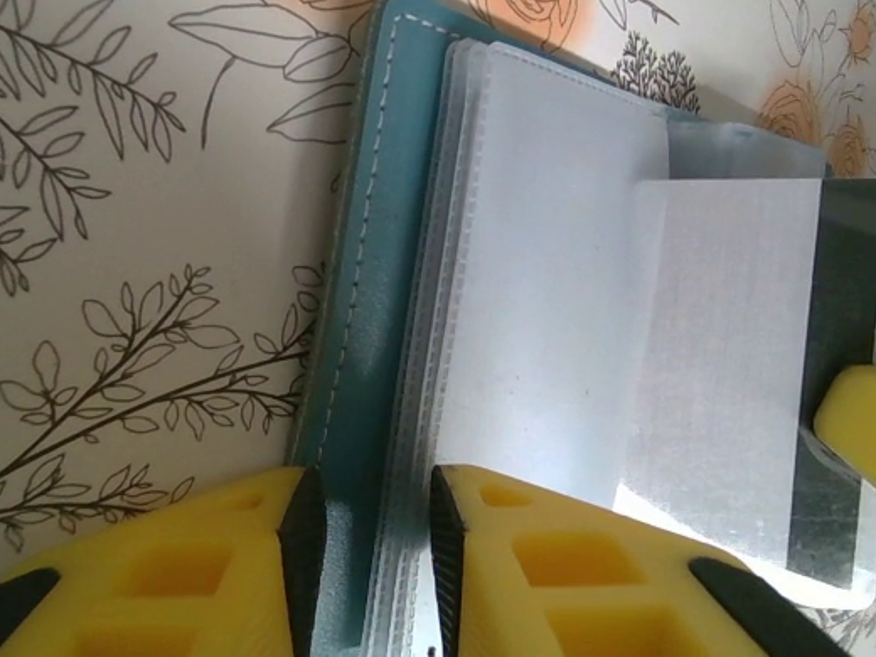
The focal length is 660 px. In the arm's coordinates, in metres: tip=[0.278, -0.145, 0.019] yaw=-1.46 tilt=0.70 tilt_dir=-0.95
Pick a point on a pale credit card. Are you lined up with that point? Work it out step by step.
Pale credit card: pixel (731, 354)
Going straight down, the gripper lands at: (369, 492)
Gap right in the picture: about 0.070 m
Gap up in the picture: about 0.011 m
Picture right, in the arm's axes = (cos(yaw), sin(yaw)) = (cos(-1.46), sin(-1.46)) = (0.111, -0.994)
Picture up, in the arm's axes = (-sin(yaw), cos(yaw)) = (0.994, 0.111)
Move = gap right * picture right + gap up * picture up = 0.070 * (0.111, -0.994) + 0.011 * (0.994, 0.111) = (0.019, -0.068) m
New position = tip + move = (0.278, -0.145) + (0.019, -0.068) = (0.297, -0.213) m
Distance to move = sqrt(0.019^2 + (-0.068)^2) = 0.071 m
Lined up (within 0.02 m)? 0.071 >= 0.02, so no
